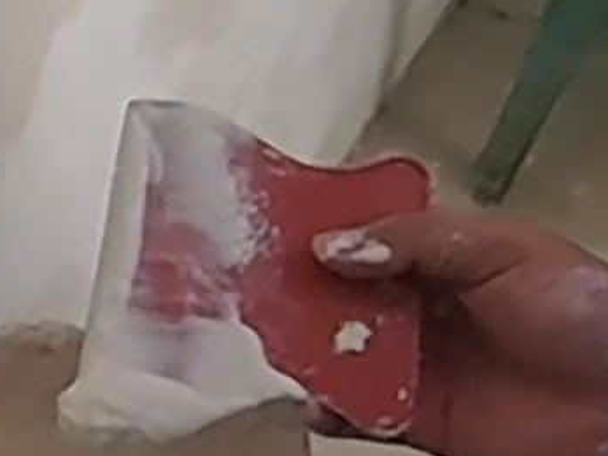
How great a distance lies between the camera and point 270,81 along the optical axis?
1327 millimetres

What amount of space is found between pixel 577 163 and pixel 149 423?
1.501 meters

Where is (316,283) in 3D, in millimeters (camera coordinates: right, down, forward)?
(4, 18, 440)

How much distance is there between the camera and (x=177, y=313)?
17.21 inches

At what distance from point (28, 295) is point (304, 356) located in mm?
534

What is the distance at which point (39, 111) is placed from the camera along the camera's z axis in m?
0.901

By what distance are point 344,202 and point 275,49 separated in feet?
2.888

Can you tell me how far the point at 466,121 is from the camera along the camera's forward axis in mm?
1892

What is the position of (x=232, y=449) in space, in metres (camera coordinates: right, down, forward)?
(-0.027, 0.082, 0.500)

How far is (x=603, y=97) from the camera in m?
1.830

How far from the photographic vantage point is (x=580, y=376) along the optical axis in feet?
1.390

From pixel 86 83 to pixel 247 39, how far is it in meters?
0.359

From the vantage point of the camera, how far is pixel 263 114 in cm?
134.5

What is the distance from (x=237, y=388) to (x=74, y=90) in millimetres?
526

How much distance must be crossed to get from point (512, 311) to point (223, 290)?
0.303ft

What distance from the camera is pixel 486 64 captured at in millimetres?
1897

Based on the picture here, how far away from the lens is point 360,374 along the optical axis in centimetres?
42.7

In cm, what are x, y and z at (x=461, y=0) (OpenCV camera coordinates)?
(21.7, -31.3, 190.1)
